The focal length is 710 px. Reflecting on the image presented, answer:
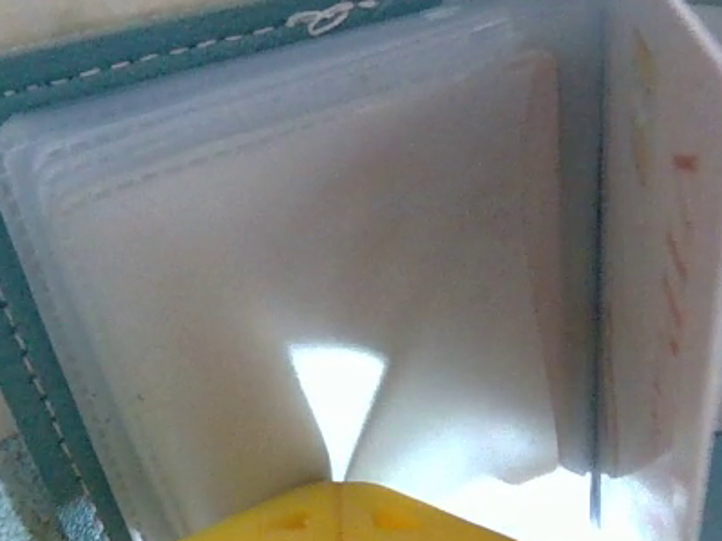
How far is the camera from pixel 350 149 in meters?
0.08

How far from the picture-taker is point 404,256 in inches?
3.59

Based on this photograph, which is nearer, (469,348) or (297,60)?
(297,60)

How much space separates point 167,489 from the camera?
8.9 centimetres

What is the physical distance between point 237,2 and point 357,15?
0.01 m

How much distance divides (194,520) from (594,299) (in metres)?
0.07

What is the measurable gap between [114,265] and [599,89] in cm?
6.4

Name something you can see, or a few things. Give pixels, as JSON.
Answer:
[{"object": "pale pinkish credit card", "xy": [672, 270]}]

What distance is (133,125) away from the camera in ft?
0.23

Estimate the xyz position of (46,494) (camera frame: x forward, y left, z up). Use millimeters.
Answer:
(83, 37, -27)

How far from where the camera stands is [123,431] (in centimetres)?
8.3

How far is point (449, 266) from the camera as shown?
95 millimetres

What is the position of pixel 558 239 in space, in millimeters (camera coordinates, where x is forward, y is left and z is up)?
(101, -28, 4)

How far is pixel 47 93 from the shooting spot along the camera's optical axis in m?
0.07

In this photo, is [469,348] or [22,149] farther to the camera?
[469,348]

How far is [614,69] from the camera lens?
8.5cm

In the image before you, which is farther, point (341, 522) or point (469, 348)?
point (469, 348)

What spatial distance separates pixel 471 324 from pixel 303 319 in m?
0.03
